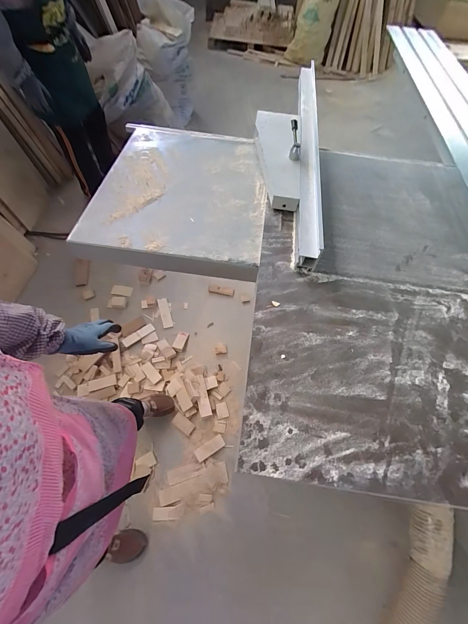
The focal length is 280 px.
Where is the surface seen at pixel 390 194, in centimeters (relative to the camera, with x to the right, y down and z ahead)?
(48.8, -36.6, 86.3)

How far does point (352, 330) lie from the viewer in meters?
0.609

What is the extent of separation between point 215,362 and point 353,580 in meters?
0.939

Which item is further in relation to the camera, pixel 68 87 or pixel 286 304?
pixel 68 87

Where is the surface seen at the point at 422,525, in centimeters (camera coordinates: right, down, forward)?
(56.6, 64.1, 83.2)

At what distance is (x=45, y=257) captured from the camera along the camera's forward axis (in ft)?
4.899

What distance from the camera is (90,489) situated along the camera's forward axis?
0.428 meters

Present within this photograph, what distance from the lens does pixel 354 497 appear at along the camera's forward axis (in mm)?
1026

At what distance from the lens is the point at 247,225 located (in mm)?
756

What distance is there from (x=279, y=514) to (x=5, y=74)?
199.9cm

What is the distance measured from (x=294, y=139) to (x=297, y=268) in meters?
0.459

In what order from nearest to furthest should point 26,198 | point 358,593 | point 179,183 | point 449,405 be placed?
point 449,405, point 179,183, point 358,593, point 26,198

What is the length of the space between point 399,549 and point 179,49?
259.5cm

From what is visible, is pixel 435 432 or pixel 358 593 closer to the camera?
pixel 435 432

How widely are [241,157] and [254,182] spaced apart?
4.59 inches

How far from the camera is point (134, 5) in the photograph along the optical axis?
5.604 feet

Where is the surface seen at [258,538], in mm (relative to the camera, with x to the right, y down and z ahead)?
(94, 886, 1079)

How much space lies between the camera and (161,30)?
58.85 inches

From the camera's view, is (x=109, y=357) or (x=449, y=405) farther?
(x=109, y=357)

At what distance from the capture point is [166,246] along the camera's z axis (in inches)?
27.26

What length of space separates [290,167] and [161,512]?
49.94 inches

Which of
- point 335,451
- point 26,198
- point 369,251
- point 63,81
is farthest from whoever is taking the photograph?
point 26,198

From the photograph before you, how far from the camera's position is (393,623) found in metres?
0.887
